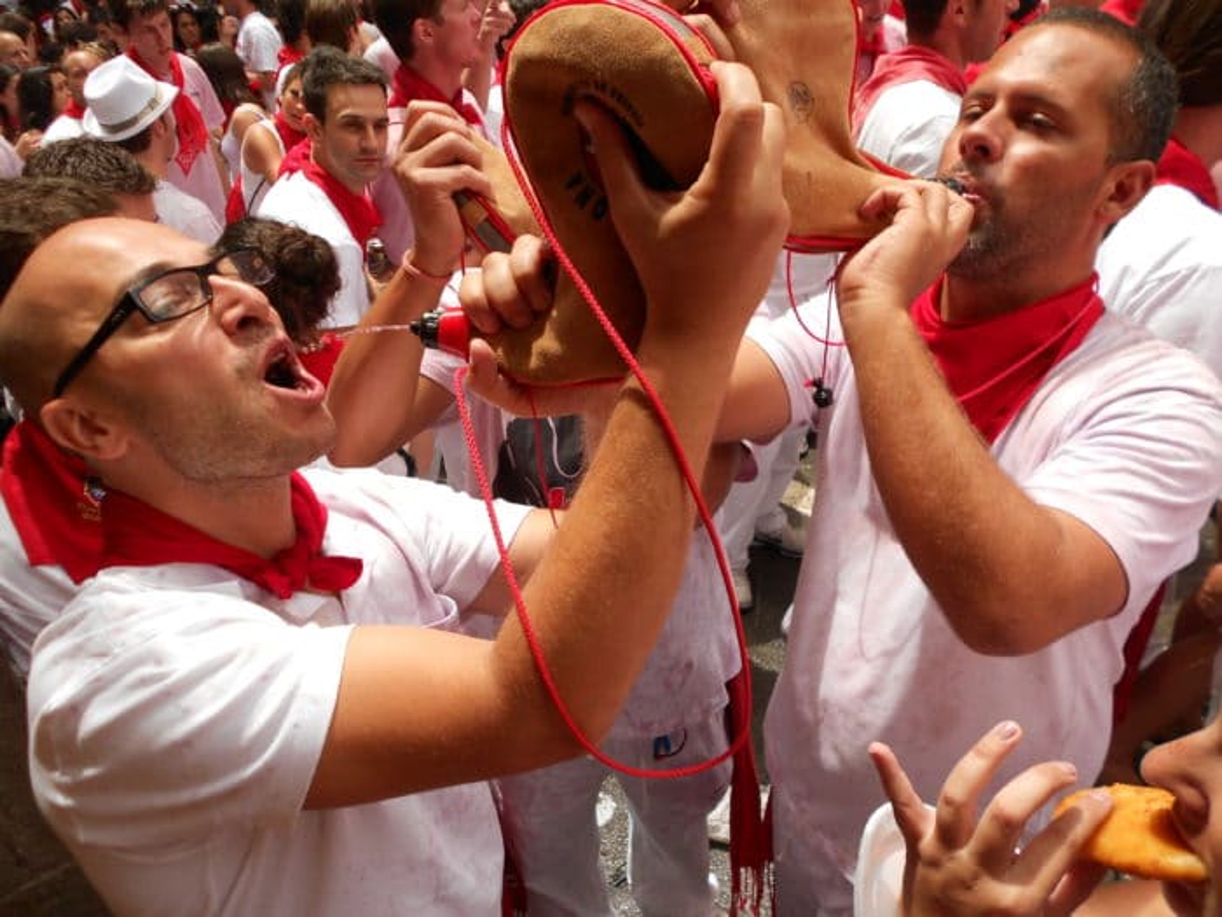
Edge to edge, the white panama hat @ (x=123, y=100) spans 0.27 m.
